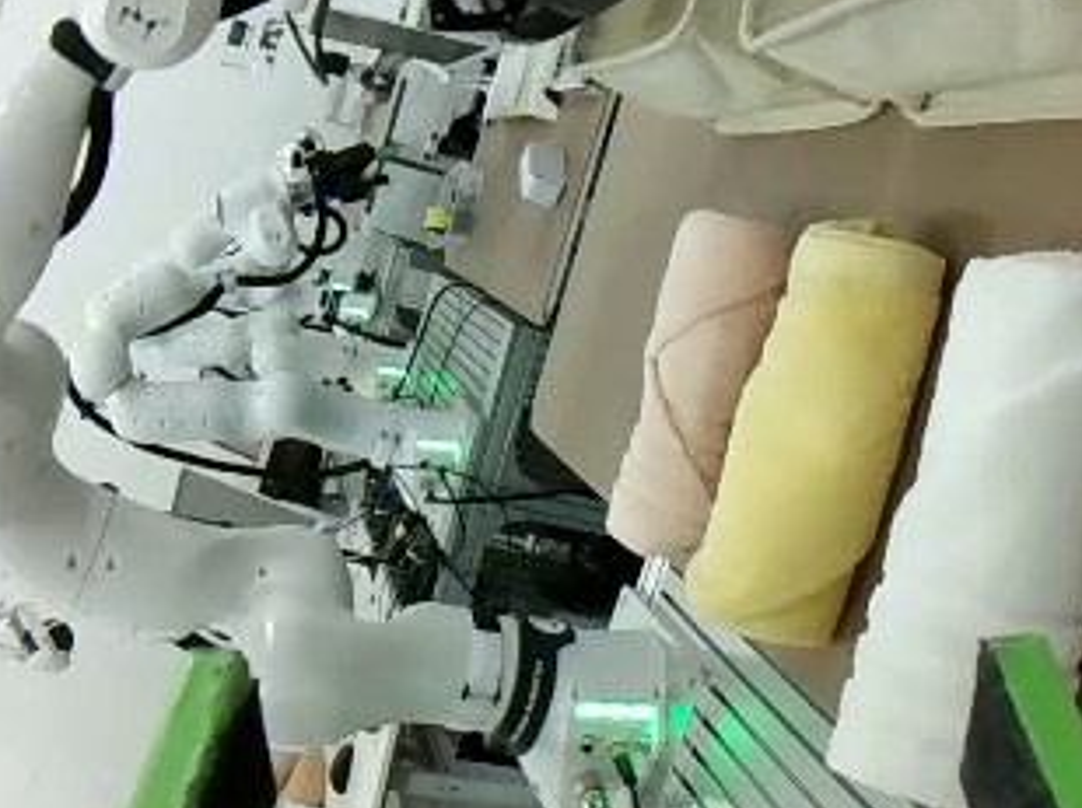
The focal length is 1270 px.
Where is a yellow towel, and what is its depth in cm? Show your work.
Pixel: (824, 410)
Opposite edges: (756, 637), (881, 233)
Span in pixels = sqrt((881 - 756)^2 + (637 - 233)^2) = 423 px
True span: about 21.1 cm
Depth = focal length * true span / span in pixels = 1270 * 21.1 / 423 = 63.3 cm
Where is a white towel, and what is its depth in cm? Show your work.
Pixel: (1055, 334)
Opposite edges: (927, 804), (1079, 258)
Span in pixels = sqrt((1079 - 927)^2 + (804 - 258)^2) = 567 px
True span: about 20.9 cm
Depth = focal length * true span / span in pixels = 1270 * 20.9 / 567 = 46.8 cm
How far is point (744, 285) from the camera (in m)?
0.78
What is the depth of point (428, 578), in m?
2.21
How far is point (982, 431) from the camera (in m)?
0.45
